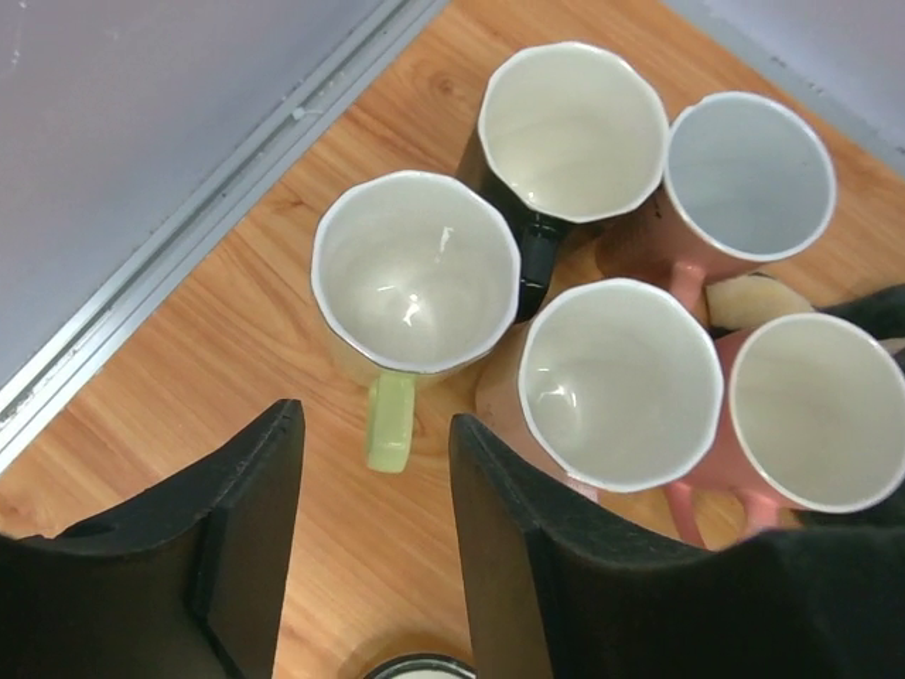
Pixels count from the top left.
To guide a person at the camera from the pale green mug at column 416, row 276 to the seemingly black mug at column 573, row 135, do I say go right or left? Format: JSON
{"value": "right"}
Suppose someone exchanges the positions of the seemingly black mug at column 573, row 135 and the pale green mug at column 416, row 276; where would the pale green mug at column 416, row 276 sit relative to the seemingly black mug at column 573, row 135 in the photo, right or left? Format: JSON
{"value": "right"}
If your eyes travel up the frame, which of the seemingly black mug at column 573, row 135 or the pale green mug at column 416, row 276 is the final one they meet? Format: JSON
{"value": "the seemingly black mug"}
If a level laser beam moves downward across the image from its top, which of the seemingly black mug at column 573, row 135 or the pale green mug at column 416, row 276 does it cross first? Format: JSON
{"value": "the seemingly black mug"}
